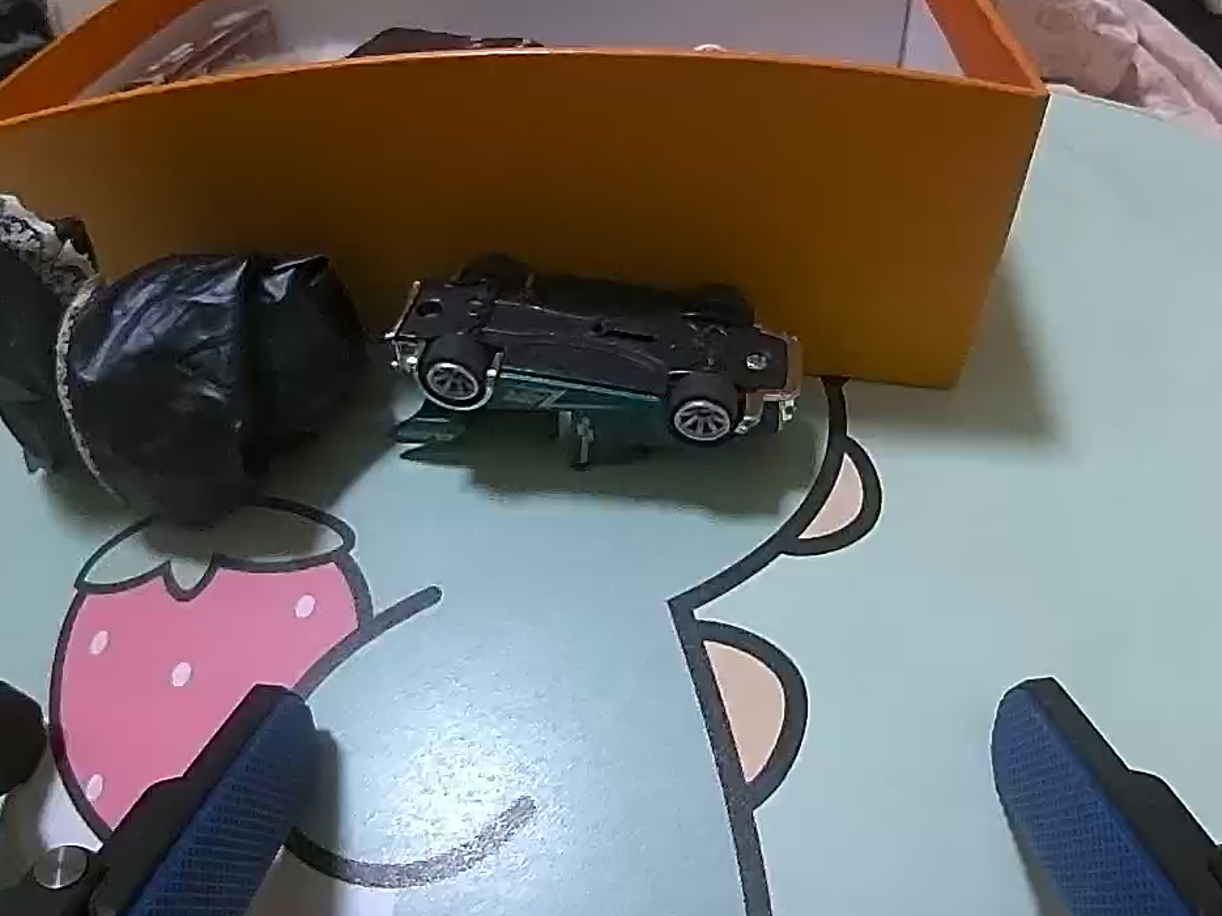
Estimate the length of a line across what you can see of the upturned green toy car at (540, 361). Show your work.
True span: about 7.0 cm
Edges: (389, 342), (800, 396)
Span in the image = sqrt((800 - 389)^2 + (396 - 342)^2) = 415 px
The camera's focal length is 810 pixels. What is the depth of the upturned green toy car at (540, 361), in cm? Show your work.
Distance = focal length * true span / span in the image = 810 * 7.0 / 415 = 13.7 cm
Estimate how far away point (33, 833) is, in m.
0.096
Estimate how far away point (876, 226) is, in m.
0.130
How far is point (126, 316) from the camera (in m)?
0.117
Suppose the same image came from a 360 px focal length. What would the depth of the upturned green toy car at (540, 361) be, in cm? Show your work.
Distance = focal length * true span / span in the image = 360 * 7.0 / 415 = 6.1 cm
